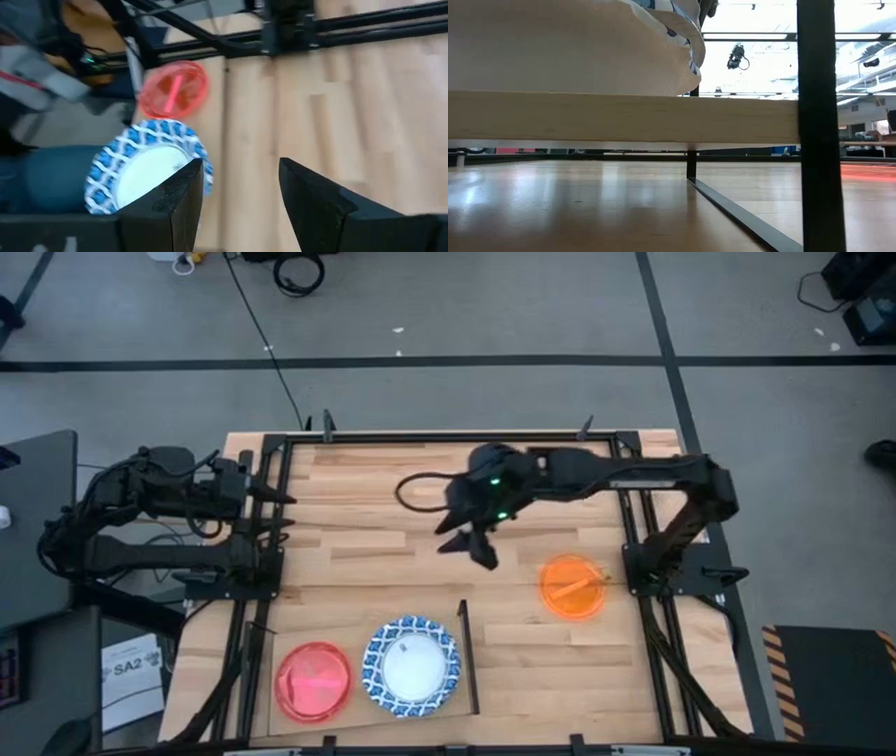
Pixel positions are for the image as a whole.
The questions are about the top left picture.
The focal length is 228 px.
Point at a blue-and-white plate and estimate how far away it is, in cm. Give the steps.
Pixel: (144, 168)
Edge pixels: (87, 174), (206, 151)
Size in the image = sqrt((206 - 87)**2 + (174 - 151)**2) = 121 px
Real size ~ 19.1 cm
Distance = focal length * real size / size in the image = 228 * 19.1 / 121 = 36.0 cm
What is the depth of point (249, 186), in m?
0.39
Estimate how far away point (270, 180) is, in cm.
38.7
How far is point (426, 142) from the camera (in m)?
0.35
